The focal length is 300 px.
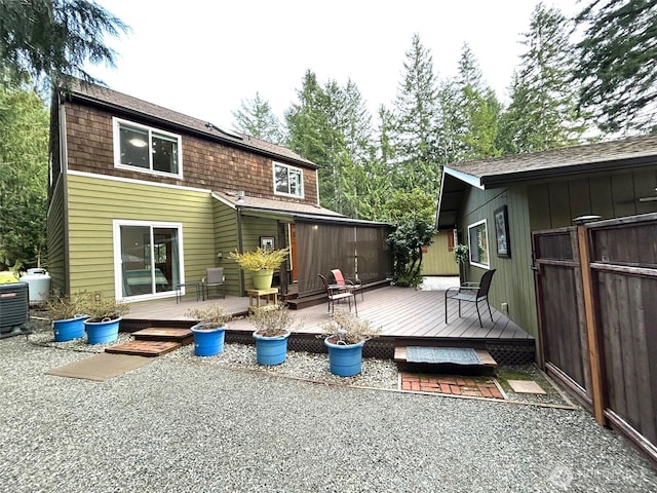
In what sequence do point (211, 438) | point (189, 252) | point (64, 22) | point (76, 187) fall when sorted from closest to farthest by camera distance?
point (211, 438) → point (64, 22) → point (76, 187) → point (189, 252)

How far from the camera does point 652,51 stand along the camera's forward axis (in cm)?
691

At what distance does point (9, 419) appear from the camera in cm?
270

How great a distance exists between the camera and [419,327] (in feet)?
14.1

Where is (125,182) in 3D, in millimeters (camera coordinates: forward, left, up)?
(6934, 4704, 1489)

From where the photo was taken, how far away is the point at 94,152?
652cm

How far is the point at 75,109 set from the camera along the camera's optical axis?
20.5 feet

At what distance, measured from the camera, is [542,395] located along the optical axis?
2.78m

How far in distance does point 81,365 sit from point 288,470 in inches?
148

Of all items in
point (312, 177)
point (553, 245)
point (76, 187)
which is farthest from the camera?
point (312, 177)

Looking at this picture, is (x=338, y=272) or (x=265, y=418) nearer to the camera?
(x=265, y=418)

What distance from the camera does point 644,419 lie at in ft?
5.98

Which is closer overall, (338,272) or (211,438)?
(211,438)

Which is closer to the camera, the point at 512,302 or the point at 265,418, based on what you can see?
the point at 265,418

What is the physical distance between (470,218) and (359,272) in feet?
10.6

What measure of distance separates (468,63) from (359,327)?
1971 centimetres

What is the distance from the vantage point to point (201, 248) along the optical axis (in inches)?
323

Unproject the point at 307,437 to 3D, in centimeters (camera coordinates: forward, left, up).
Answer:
(226, 16, -144)

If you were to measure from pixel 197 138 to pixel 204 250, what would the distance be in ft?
10.4

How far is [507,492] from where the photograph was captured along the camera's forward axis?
165 cm

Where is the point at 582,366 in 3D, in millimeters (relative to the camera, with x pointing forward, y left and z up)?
(2479, -2107, -992)

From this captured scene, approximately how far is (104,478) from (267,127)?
2104 cm

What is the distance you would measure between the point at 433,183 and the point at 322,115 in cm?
787
